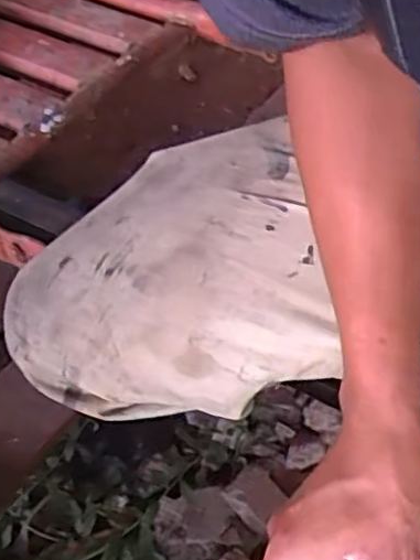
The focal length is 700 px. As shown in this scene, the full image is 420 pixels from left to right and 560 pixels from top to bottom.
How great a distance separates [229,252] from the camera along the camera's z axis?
1.571ft

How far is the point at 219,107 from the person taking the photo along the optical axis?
7.637ft

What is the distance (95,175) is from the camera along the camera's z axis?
78.61 inches

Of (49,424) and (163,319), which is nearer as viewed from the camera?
(163,319)

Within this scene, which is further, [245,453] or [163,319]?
[245,453]

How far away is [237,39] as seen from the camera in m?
0.395

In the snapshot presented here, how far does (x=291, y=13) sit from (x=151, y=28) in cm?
65.2

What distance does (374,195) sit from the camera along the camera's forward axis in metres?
0.391

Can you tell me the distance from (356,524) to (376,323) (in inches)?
4.19

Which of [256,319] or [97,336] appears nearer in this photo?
[256,319]

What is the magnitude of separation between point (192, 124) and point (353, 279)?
1.955m

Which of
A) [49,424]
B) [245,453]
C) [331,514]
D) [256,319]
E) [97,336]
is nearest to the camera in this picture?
[331,514]

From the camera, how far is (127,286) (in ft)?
1.643

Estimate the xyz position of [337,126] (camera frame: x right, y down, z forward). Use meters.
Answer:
(0.072, -0.086, 0.394)

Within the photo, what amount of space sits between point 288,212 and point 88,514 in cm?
121.4

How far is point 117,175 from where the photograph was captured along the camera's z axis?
204.3cm

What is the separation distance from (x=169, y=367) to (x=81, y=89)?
50.9 centimetres

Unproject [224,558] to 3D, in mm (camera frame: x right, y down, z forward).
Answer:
(29, 557, 1390)

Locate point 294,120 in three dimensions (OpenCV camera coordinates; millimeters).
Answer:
(50, -93, 415)

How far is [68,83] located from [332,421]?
0.995 metres

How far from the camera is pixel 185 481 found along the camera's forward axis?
152.4cm

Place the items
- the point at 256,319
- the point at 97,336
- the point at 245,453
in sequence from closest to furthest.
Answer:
the point at 256,319 < the point at 97,336 < the point at 245,453

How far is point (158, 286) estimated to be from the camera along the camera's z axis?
1.620 ft
